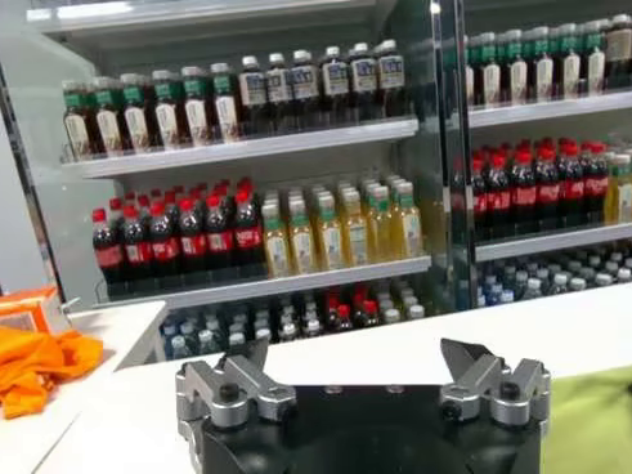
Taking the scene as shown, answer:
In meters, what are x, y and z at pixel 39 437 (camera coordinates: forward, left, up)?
(0.477, 0.309, -0.224)

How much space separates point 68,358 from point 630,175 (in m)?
1.385

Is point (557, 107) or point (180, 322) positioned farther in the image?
point (180, 322)

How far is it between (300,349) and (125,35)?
1.022 metres

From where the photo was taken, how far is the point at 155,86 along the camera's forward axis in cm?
103.1

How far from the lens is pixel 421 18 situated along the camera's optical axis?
0.968 meters

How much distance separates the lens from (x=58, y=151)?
42.86 inches

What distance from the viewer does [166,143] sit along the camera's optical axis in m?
1.056

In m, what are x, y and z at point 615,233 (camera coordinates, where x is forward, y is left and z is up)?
(1.133, -0.826, 0.009)

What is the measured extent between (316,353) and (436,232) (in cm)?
60.9

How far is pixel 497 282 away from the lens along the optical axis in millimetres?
1276

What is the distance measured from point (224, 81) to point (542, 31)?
82.3 cm

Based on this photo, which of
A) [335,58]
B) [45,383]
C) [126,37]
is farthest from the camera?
[126,37]

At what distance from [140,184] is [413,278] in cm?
89.7

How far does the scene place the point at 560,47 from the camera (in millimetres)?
1090

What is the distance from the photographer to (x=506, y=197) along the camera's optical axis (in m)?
1.127

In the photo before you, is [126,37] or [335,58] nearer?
[335,58]

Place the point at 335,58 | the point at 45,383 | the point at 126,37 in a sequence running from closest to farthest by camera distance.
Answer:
the point at 45,383
the point at 335,58
the point at 126,37

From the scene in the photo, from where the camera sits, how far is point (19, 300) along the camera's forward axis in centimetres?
69.8

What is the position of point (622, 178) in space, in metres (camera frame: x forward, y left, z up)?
(1.141, -0.849, 0.162)

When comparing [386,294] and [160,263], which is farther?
[386,294]

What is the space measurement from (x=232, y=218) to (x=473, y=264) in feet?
2.044

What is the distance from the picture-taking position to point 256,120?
3.499 ft
